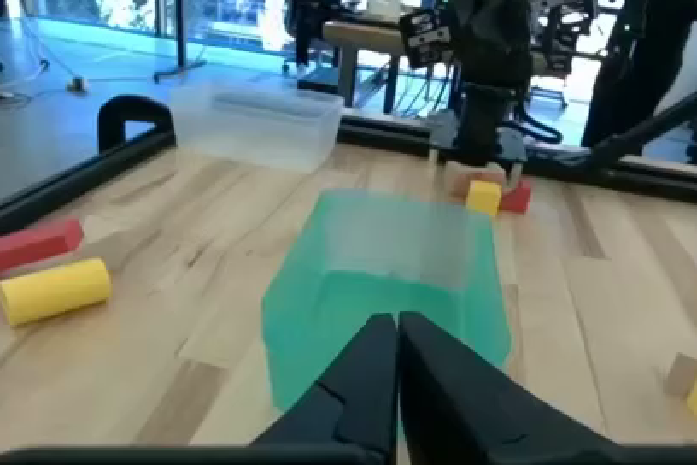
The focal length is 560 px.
**If this photo were placed immediately to the left of another photo, would the pale wood block at pixel (685,370) be closer to the join than to this photo's outer edge? Answer in JSON.**
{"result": "yes"}

**From which side should air be blown at the yellow cylinder at pixel (52,293) to move it away from the photo's middle, left or right? Answer in JSON.**
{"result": "right"}

**If this image were mirrored left-to-right, would the yellow cylinder at pixel (52,293) then be to the right or left of the pale wood block at pixel (685,370)? Answer in JSON.**
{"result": "right"}

